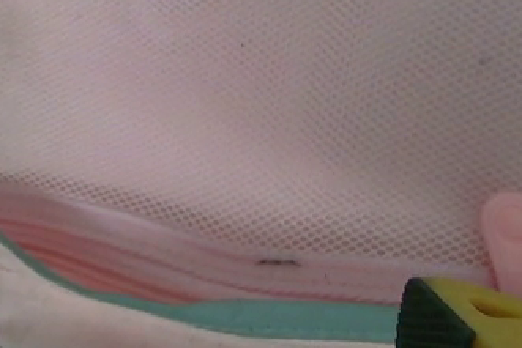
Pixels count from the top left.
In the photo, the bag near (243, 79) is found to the right of the gripper.
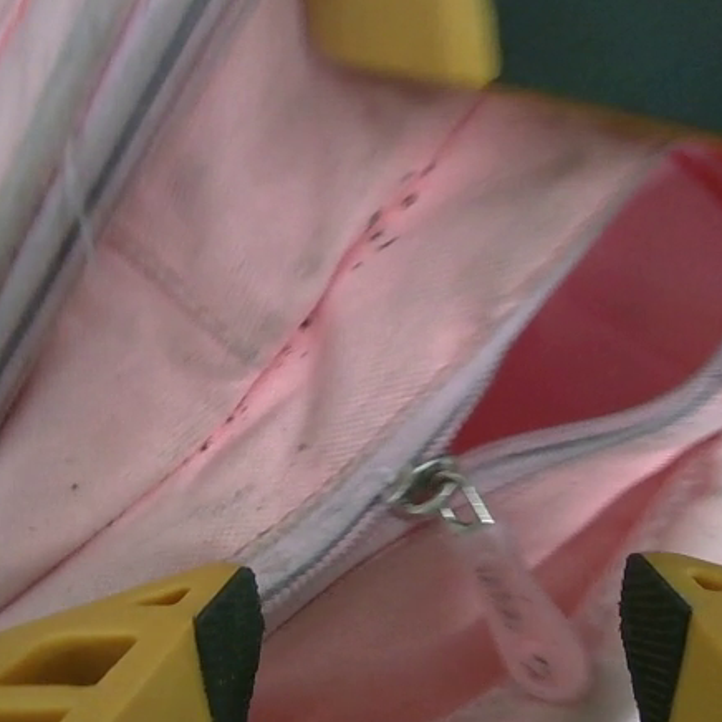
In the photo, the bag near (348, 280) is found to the left of the gripper.
